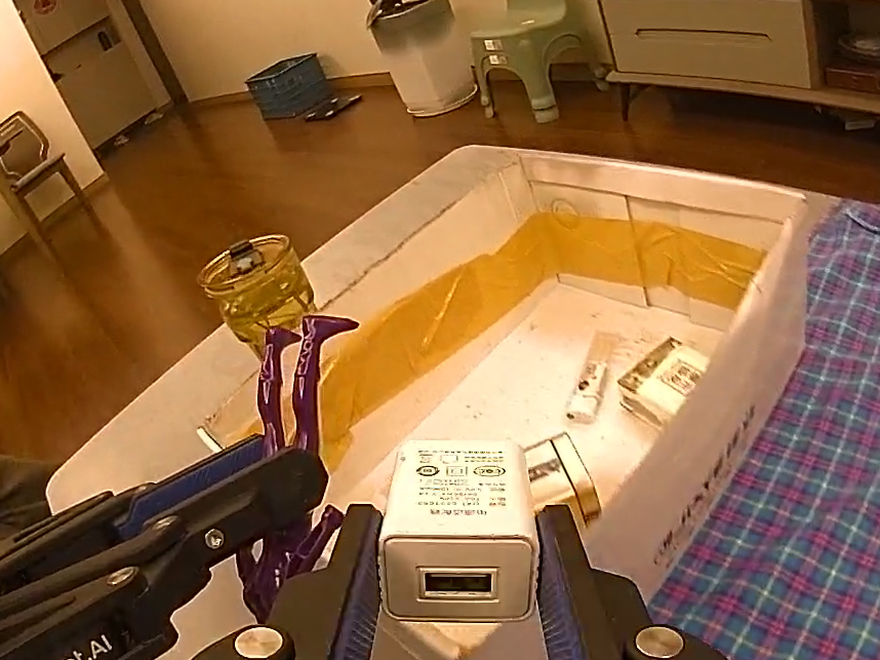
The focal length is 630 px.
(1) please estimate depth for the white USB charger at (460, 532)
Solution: 4.1 inches
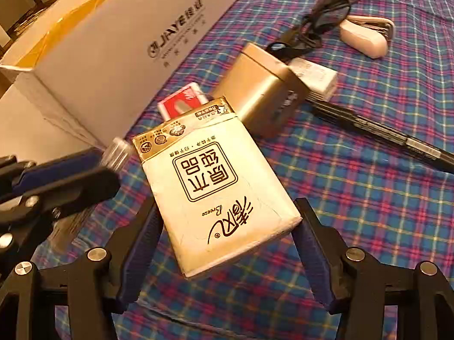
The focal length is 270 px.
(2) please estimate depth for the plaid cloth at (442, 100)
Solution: 6.9 inches
